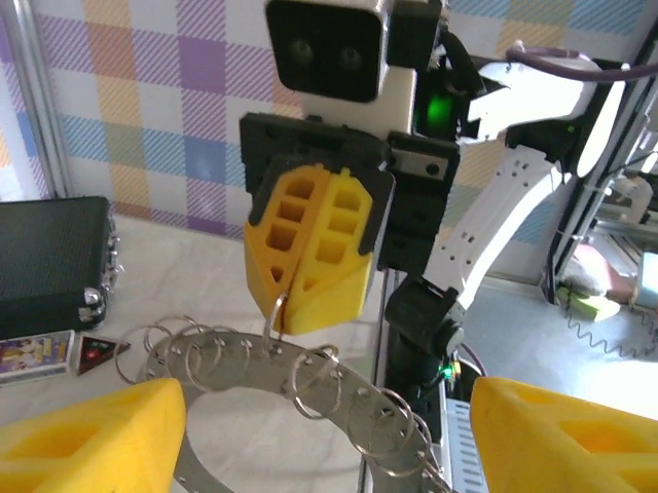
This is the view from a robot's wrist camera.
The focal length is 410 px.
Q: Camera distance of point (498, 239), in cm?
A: roughly 45.3 centimeters
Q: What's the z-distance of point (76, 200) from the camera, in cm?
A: roughly 70.1 centimeters
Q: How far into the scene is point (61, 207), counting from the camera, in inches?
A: roughly 26.6 inches
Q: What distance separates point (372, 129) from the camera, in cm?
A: roughly 18.7 centimeters
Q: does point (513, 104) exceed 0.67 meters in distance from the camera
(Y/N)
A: N
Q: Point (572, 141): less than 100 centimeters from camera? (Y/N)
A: Y
